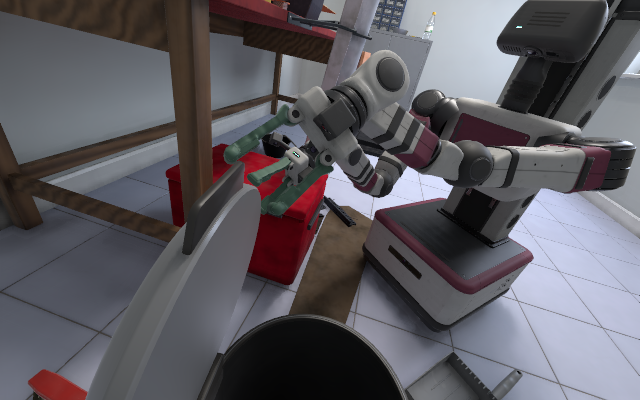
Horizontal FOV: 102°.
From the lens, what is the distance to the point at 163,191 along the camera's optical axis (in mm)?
1182

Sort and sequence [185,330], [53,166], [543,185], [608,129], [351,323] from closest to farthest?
1. [185,330]
2. [543,185]
3. [351,323]
4. [53,166]
5. [608,129]

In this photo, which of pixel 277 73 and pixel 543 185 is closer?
pixel 543 185

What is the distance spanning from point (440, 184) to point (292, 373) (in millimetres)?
1729

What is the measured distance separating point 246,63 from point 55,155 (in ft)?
4.698

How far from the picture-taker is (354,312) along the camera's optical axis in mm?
829

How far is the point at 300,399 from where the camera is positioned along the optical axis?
20.73 inches

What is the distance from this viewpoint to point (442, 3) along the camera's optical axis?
2.598m

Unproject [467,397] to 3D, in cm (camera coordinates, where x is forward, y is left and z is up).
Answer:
(67.1, -37.7, -50.5)

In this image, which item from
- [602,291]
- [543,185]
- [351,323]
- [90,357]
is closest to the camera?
[543,185]

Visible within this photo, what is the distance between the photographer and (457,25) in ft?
8.686

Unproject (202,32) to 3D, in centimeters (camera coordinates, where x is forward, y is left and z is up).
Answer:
(46.0, 20.6, 29.4)

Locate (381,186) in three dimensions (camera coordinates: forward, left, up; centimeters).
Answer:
(75.1, -17.6, 3.9)

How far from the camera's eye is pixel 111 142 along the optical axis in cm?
105.9

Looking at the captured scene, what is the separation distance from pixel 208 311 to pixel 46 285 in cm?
85.1

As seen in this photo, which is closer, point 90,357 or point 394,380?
point 394,380

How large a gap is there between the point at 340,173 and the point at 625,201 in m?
2.098

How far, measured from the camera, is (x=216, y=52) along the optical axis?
161.4cm

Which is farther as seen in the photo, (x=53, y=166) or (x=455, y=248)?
(x=53, y=166)

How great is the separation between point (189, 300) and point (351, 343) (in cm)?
32.2

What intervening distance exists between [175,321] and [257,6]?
1.981 feet

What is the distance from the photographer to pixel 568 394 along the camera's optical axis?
0.732m

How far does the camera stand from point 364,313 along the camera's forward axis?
832 mm
